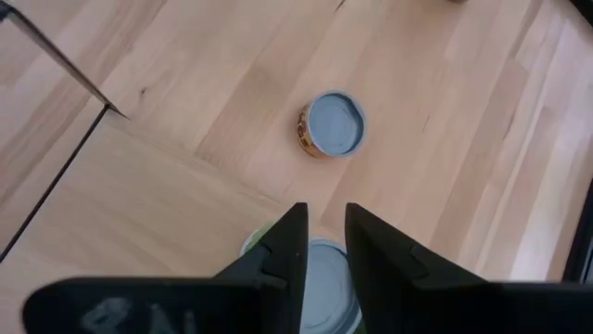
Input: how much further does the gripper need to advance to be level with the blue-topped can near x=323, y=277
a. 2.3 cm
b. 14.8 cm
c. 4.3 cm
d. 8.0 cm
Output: c
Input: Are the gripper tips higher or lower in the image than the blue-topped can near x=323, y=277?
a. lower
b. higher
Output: b
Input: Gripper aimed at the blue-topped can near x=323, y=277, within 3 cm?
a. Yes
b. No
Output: b
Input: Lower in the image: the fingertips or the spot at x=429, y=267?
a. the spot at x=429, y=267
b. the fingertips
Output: a
